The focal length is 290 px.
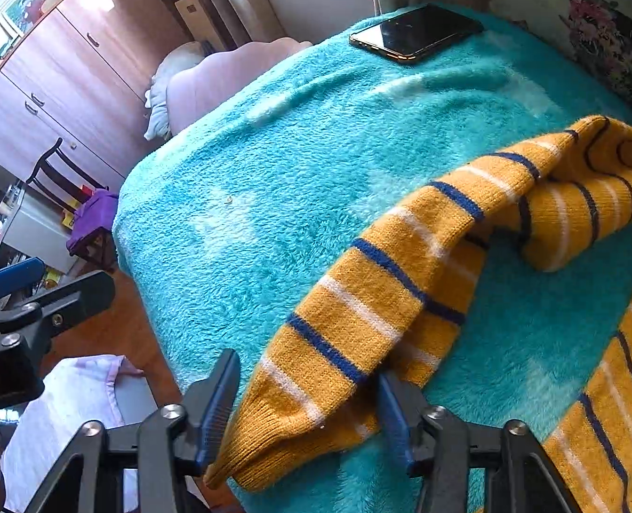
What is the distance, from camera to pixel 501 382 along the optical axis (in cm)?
11.0

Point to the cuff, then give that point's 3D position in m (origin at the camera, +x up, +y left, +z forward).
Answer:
[288, 426], at (-0.060, 0.009, 0.090)

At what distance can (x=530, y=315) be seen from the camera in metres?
0.118

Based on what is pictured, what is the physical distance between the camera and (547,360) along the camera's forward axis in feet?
0.350

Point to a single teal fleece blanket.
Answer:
(288,153)

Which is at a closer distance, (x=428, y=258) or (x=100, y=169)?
(x=428, y=258)

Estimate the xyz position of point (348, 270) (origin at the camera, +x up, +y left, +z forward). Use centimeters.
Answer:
(-0.5, -1.2, 10.6)

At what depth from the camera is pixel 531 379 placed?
105 mm

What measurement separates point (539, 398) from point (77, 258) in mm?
1954

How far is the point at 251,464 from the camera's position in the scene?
8.7 cm

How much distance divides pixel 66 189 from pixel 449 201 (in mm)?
1649

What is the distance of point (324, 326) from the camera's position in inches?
4.04

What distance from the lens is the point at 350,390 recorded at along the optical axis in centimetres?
9.4

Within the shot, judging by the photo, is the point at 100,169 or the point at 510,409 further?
the point at 100,169

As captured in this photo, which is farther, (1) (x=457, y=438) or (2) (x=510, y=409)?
(2) (x=510, y=409)

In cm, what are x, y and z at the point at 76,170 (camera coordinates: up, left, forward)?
(48.4, 124.8, 109.8)

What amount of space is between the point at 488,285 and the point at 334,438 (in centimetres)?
10.4

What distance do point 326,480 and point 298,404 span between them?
56 mm

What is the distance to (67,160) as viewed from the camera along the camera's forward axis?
1.035m
